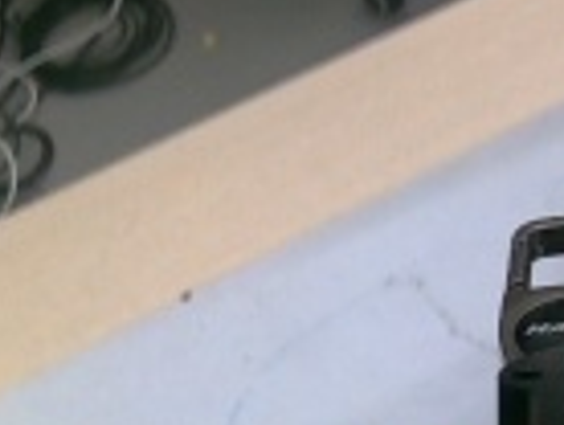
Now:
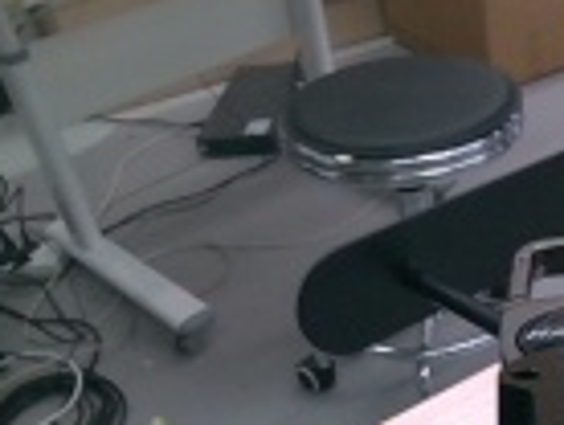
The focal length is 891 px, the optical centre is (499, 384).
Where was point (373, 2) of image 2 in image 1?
out of view
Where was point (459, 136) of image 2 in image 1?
out of view
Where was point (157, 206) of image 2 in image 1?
out of view
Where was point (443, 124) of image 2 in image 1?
out of view
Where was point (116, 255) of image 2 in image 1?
out of view
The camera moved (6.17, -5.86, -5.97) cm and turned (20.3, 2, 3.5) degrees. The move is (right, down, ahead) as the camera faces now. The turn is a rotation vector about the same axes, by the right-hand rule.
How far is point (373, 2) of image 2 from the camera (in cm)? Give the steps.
Match in image 1: out of view, so can't triangulate
Depth by eye: about 247.5 cm
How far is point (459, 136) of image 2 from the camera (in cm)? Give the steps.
Match in image 1: out of view, so can't triangulate
Depth by eye: about 108.5 cm
